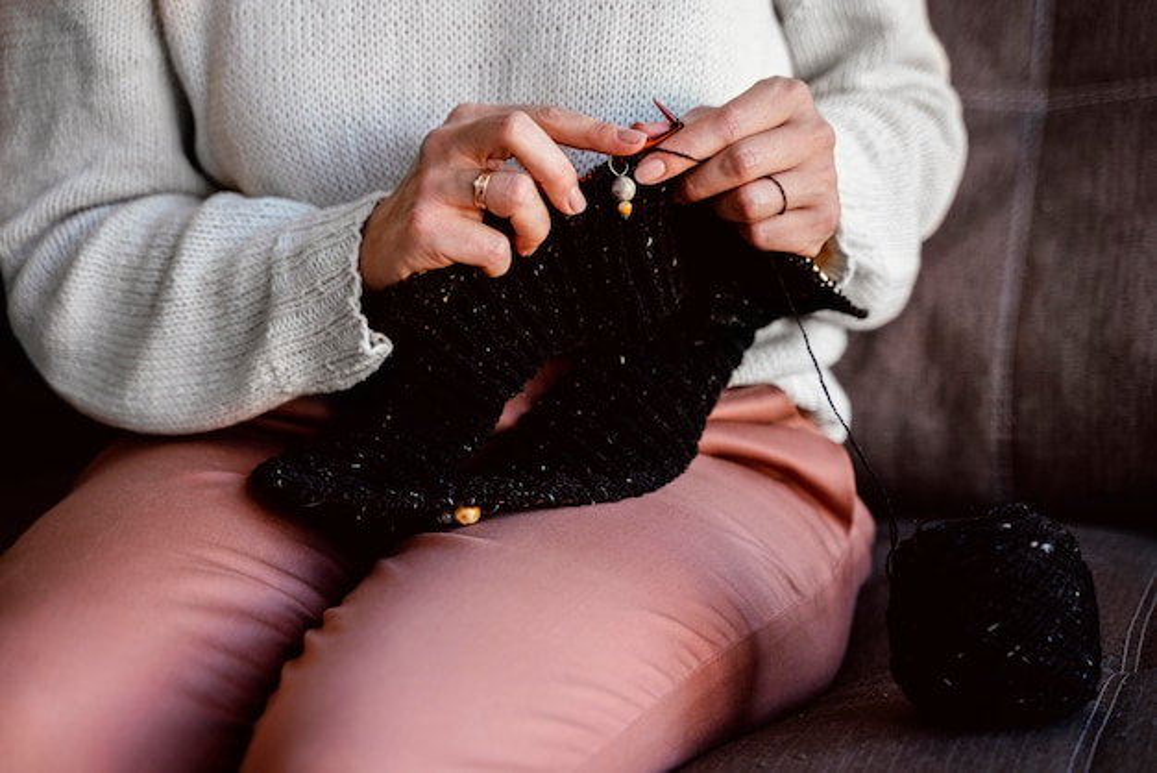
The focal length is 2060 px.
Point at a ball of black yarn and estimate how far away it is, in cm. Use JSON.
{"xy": [993, 620], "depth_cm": 89.5}
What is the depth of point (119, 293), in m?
1.089
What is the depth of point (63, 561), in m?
0.972
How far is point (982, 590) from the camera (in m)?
0.897
